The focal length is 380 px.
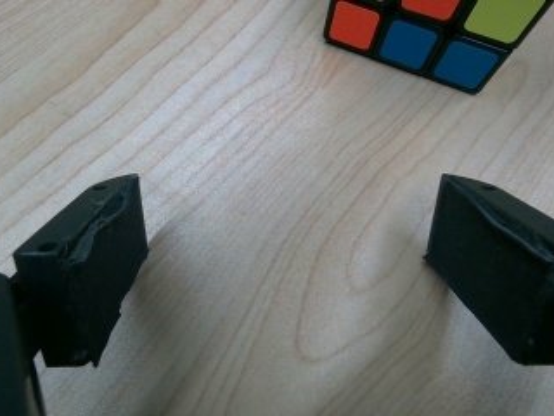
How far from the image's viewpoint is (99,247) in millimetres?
68

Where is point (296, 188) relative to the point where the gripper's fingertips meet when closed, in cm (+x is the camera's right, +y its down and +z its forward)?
(0.1, -0.8, 0.1)

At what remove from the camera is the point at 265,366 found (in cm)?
9.3

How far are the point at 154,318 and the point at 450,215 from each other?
7.6 centimetres

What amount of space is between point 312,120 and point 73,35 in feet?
0.307

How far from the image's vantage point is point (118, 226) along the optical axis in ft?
0.250

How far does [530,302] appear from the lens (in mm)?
64

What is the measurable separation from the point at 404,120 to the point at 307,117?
0.104 feet

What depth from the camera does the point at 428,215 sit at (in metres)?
0.111

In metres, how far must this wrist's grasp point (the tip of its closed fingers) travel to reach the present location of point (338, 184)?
0.016

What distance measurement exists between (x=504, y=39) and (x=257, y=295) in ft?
0.332

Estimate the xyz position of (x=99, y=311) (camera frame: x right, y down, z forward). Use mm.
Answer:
(-33, 19, 68)

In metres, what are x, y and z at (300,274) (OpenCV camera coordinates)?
(0.006, 0.018, 0.102)

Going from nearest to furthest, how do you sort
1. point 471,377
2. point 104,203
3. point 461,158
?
point 104,203, point 471,377, point 461,158

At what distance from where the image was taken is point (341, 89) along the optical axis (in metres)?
0.128

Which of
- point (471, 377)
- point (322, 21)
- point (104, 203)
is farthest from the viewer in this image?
point (322, 21)

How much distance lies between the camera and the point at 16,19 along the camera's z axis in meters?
0.136

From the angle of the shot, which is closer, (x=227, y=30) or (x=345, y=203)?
(x=345, y=203)

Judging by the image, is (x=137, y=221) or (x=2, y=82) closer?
(x=137, y=221)

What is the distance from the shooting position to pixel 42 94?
4.84 inches

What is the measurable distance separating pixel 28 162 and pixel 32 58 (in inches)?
1.72

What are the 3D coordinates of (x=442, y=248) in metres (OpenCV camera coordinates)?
(0.038, 0.009, 0.089)

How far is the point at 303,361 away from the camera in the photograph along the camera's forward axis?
0.307ft

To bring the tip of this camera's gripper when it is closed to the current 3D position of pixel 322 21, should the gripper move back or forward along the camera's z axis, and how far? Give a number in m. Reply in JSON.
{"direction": "forward", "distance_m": 0.029}

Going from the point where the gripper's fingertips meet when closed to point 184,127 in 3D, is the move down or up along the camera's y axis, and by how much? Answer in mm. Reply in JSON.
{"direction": "up", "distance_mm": 28}

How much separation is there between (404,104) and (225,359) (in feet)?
0.317

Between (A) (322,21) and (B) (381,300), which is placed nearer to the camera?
(B) (381,300)
